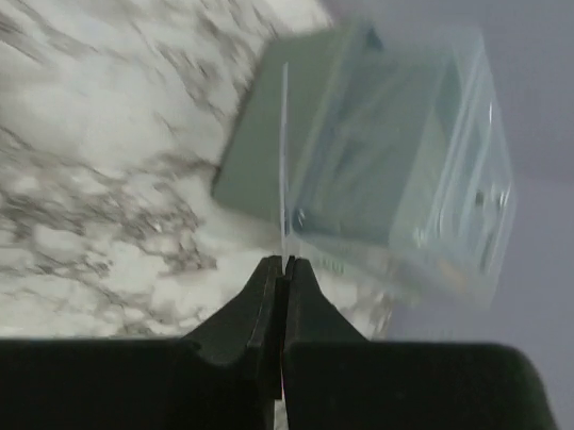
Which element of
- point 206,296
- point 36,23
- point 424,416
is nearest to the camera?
point 424,416

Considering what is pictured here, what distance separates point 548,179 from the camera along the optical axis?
777 mm

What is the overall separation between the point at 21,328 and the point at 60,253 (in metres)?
0.056

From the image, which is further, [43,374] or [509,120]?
[509,120]

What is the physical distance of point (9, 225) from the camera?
279 mm

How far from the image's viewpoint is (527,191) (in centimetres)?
82.0

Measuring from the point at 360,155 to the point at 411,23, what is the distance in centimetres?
26.1

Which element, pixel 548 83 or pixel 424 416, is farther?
pixel 548 83

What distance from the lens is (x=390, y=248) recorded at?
307 millimetres

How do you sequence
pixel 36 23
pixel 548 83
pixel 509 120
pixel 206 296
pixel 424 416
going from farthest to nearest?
pixel 509 120
pixel 548 83
pixel 206 296
pixel 36 23
pixel 424 416

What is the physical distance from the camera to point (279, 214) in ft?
1.174

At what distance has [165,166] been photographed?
0.366m

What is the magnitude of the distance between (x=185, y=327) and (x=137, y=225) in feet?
0.414

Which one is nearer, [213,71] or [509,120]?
[213,71]

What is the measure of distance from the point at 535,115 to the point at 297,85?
0.405 meters

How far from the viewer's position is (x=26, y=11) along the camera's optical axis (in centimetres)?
26.3

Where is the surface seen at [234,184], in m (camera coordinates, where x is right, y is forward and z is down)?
(-0.049, 0.395, -0.029)

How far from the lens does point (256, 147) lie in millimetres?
391

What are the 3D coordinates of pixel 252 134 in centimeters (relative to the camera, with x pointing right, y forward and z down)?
(-3.2, 39.9, -7.6)

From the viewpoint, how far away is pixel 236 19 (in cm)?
39.8

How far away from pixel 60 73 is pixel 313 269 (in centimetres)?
40.6

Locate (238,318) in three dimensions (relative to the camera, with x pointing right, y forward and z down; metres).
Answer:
(-0.010, 0.089, 0.022)

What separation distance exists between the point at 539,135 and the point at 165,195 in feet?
1.883
